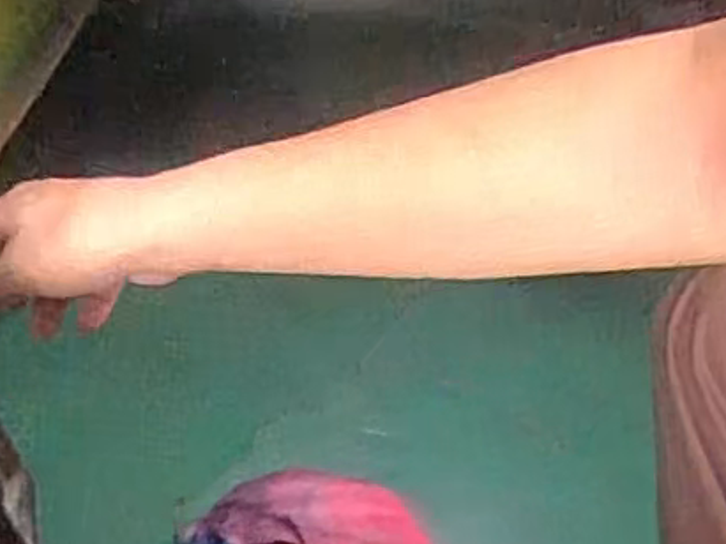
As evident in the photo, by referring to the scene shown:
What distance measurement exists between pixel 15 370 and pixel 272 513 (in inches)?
11.44

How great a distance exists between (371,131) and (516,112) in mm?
55

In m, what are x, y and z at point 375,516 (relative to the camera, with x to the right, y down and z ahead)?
(0.009, 0.171, 0.688)

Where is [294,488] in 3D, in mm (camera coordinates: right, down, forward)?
(-49, 155, 703)

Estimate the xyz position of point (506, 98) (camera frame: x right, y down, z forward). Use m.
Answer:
(0.051, -0.062, 0.369)

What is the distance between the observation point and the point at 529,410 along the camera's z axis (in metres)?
0.838

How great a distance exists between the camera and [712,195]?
13.57 inches

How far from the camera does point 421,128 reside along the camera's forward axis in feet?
1.242

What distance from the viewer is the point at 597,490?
75.2 cm

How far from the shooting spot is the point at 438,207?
1.240 ft

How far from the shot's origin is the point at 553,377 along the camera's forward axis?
2.745ft

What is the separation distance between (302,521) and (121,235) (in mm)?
337

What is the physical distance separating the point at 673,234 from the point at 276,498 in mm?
414

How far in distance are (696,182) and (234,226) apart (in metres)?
0.170

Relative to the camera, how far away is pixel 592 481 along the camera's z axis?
2.506ft

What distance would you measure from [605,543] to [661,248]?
0.408 m

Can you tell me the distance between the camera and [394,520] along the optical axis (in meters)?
0.695

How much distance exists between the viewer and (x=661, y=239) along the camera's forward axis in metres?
0.363
